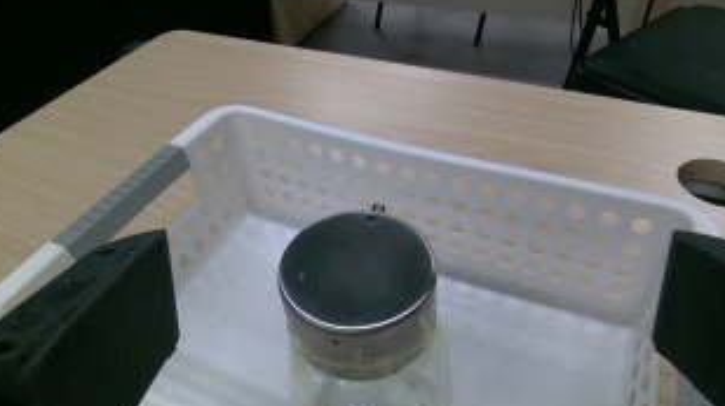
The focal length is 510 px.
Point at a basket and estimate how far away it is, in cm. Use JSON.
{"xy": [550, 242], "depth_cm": 25.5}
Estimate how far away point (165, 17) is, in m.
1.159
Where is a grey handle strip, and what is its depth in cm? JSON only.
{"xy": [120, 205], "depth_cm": 24.9}
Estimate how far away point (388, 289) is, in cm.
15.4
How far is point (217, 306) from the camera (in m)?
0.289
